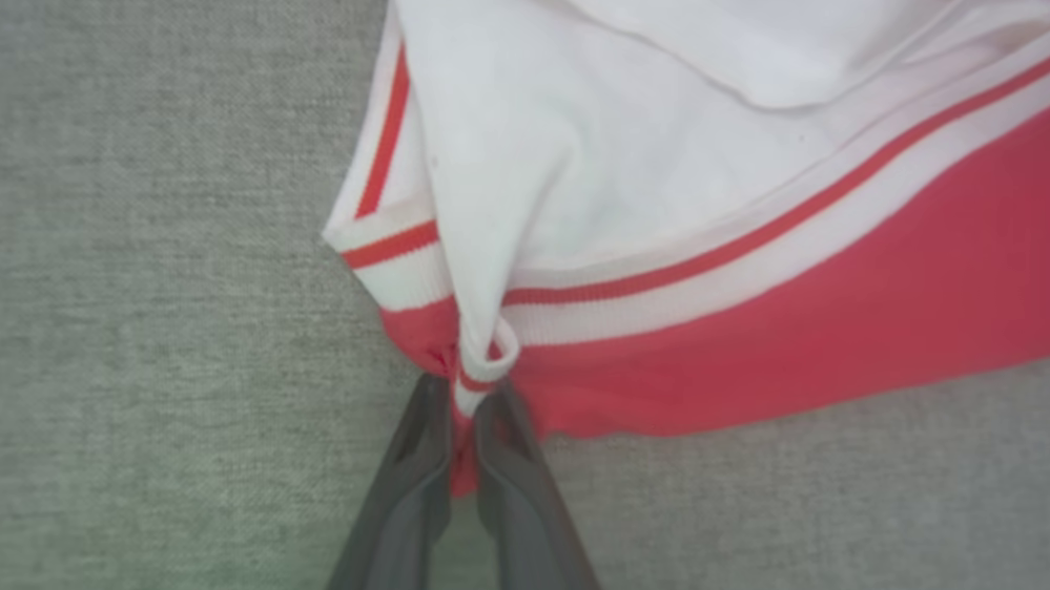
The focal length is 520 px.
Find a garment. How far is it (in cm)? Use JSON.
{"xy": [676, 241], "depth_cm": 10.2}
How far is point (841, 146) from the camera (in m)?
0.107
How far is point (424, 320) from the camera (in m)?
0.095
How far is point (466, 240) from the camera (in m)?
0.094
